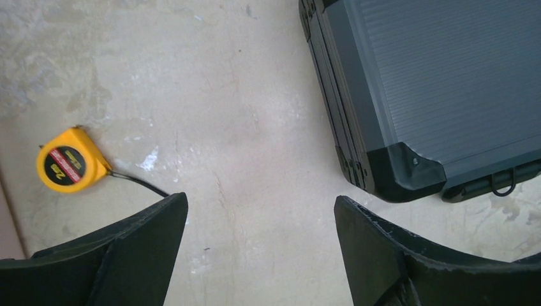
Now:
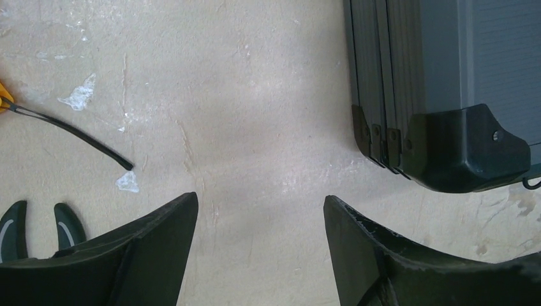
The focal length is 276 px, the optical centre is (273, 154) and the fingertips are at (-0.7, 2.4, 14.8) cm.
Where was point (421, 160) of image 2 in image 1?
[372, 182]
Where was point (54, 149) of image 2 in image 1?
[134, 198]
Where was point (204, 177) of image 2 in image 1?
[233, 209]
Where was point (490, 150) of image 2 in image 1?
[413, 170]
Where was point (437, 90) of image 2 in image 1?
[368, 137]
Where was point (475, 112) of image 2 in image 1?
[396, 148]
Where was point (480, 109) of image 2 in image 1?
[399, 145]
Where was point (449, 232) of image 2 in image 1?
[442, 240]
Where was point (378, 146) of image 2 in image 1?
[353, 175]
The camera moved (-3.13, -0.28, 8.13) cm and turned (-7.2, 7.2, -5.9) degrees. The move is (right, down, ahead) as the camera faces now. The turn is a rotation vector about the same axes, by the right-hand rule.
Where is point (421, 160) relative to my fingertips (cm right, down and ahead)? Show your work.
Match in image 1: (372, 182)
Lens distortion: small
With the camera's turn undone = (372, 182) rotated by (7.2, -7.2, 5.9) degrees = (332, 155)
Parallax in x = 332 - 421 = -89 px
Pixels from centre = 332 - 273 = 59 px
Depth = (focal length * move right - pixels from centre * move ahead) / parallax = (276 * (-3.13) - 59 * 8.13) / (-89) = (-863.88 - 479.67) / (-89) = -1343.55 / (-89) = 15.1 cm
Right of the camera = (x - centre x) * depth / focal length = (421 - 273) * 15.1 / 276 = 8.1 cm
Down from the camera = (y - centre y) * depth / focal length = (160 - 154) * 15.1 / 276 = 0.3 cm
Offset = (right, down, depth) - fingertips = (8.1, 0.3, 15.1) - (-0.7, 2.4, 14.8) = (8.8, -2.1, 0.3) cm
Would the fingertips close on that exact spot? no
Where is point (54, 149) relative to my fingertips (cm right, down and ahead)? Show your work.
Match in image 1: (134, 198)
Lens distortion: small
With the camera's turn undone = (134, 198) rotated by (7.2, -7.2, 5.9) degrees = (87, 148)
Parallax in x = 87 - 54 = 33 px
Pixels from centre = 87 - 273 = -186 px
Depth = (focal length * move right - pixels from centre * move ahead) / parallax = (276 * (-3.13) - (-186) * 8.13) / 33 = (-863.88 - (-1512.18)) / 33 = 648.3 / 33 = 19.6 cm
Right of the camera: about -15.8 cm
Down from the camera: about -0.3 cm
Offset = (right, down, depth) - fingertips = (-15.8, -0.3, 19.6) - (-0.7, 2.4, 14.8) = (-15.1, -2.7, 4.8) cm
Would the fingertips close on that exact spot? no
